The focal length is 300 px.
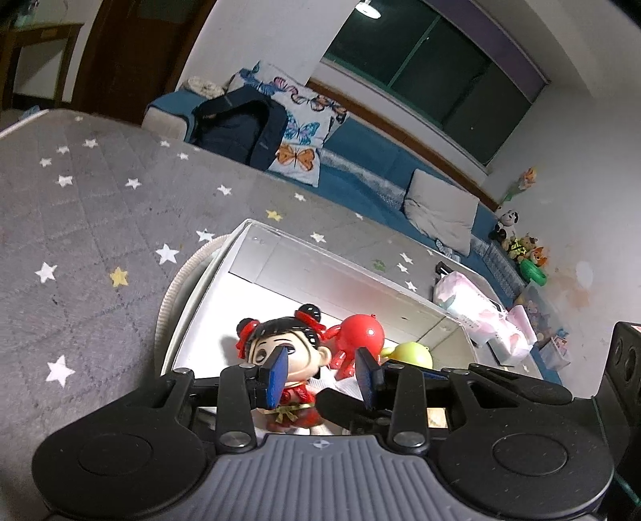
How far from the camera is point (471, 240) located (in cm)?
221.9

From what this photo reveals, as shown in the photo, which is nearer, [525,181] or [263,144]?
[263,144]

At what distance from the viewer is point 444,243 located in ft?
6.33

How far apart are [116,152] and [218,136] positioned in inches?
33.09

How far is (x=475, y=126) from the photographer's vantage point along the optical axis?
242.0 cm

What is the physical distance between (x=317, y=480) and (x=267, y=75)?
5.839ft

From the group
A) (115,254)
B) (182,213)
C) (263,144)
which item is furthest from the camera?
(263,144)

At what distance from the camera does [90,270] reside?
0.695 feet

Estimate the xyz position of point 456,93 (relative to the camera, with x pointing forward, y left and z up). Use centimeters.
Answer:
(222.1, -127.1, 179.1)

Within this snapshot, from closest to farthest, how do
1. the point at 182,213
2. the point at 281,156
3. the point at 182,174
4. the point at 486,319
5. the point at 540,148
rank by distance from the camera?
the point at 182,213 < the point at 182,174 < the point at 486,319 < the point at 281,156 < the point at 540,148

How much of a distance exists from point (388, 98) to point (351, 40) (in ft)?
2.02

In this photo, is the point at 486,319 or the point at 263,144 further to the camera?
the point at 263,144

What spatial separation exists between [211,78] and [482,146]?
8.581 feet

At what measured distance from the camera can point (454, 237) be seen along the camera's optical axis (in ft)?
6.42

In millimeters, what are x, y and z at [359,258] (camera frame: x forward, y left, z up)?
(477, -59, 37)

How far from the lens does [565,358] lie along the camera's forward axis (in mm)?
1468

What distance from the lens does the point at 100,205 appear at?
26.5 centimetres

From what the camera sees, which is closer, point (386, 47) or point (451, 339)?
point (451, 339)

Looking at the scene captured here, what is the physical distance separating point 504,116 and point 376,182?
1.91 metres

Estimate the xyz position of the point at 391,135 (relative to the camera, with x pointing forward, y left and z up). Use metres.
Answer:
(2.128, -0.546, 1.161)

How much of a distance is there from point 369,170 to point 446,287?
158.2 cm

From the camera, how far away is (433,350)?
36.6cm

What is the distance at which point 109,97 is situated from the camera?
1485mm
